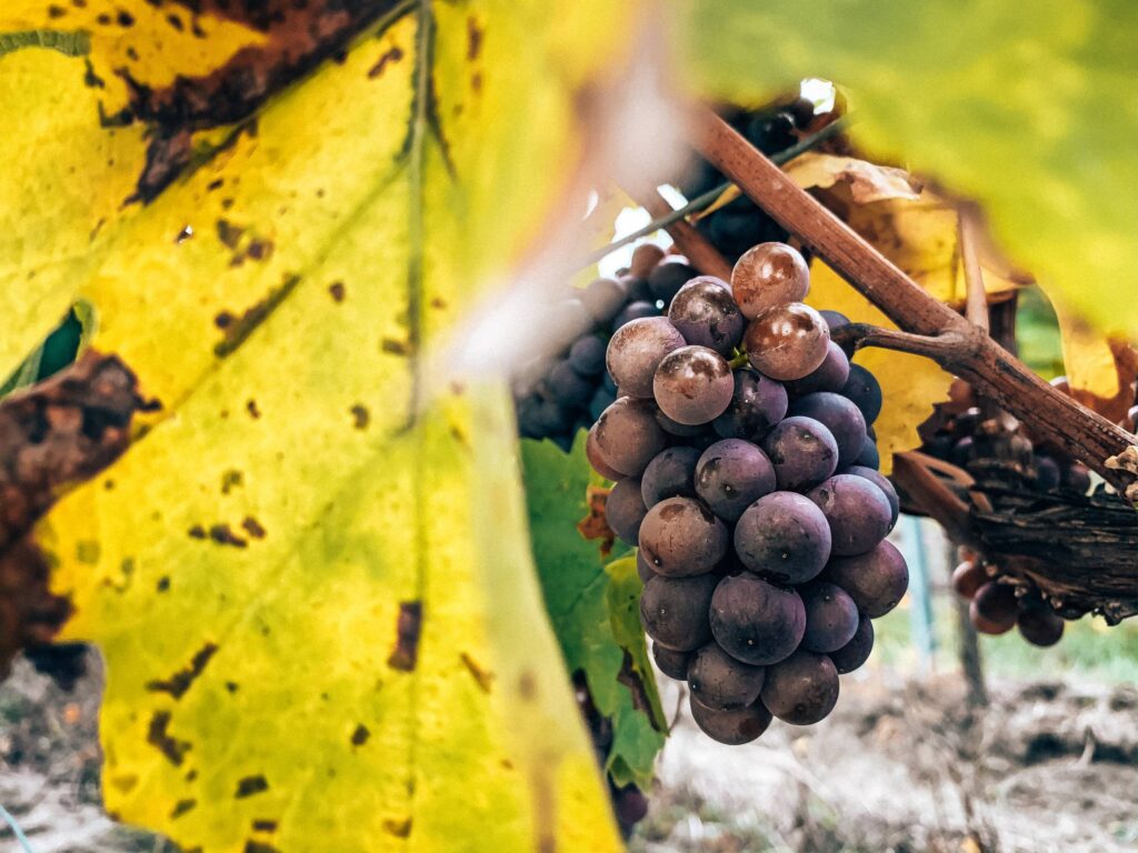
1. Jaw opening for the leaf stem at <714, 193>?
0.002 metres
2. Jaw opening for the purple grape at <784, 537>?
0.015 metres
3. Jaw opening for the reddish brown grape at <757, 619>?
0.015 metres
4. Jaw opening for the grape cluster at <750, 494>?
0.045 metres
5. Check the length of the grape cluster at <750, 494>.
0.074 metres
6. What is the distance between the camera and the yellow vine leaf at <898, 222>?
0.240 metres
